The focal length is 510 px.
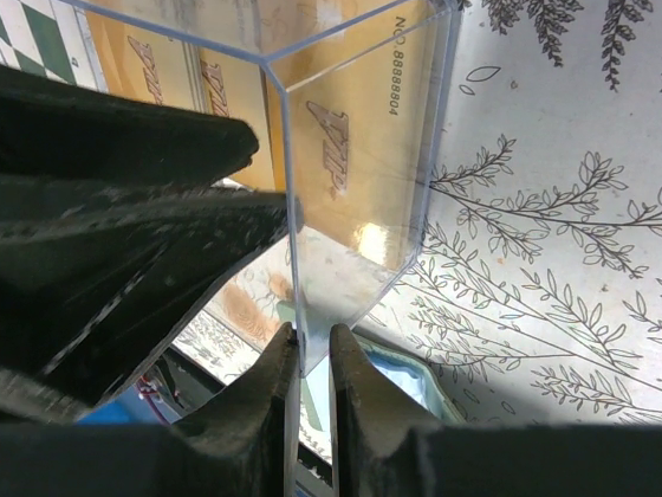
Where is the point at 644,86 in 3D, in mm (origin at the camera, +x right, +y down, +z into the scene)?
(66, -34, 109)

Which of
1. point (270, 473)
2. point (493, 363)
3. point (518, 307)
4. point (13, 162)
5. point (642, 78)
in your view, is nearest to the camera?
point (270, 473)

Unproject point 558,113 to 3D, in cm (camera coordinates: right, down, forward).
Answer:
(5.4, -3.2, 12.4)

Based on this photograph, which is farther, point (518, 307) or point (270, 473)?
point (518, 307)

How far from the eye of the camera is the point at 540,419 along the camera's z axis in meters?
0.184

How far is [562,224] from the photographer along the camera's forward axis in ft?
0.455

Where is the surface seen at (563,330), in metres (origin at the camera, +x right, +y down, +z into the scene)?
(0.071, 0.025, 0.157)

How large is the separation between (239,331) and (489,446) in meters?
0.307

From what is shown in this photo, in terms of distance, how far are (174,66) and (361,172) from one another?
9.7 cm

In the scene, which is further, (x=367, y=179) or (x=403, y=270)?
(x=403, y=270)

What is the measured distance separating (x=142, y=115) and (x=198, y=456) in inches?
4.87

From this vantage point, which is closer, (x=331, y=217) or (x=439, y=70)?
(x=439, y=70)

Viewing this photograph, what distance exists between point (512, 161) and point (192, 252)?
0.088 meters

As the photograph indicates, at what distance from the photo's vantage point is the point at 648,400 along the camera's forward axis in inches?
5.88

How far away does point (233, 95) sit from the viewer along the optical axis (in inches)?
7.38

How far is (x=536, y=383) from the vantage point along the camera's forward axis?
0.579ft

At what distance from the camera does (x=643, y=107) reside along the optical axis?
11.1 cm

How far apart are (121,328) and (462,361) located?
4.90 inches

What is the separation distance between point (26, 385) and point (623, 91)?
0.486ft

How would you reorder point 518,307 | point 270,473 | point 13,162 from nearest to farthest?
point 270,473 < point 13,162 < point 518,307

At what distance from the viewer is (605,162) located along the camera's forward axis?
4.83 inches

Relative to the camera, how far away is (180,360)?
1.497 ft

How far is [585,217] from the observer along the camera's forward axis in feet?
0.436
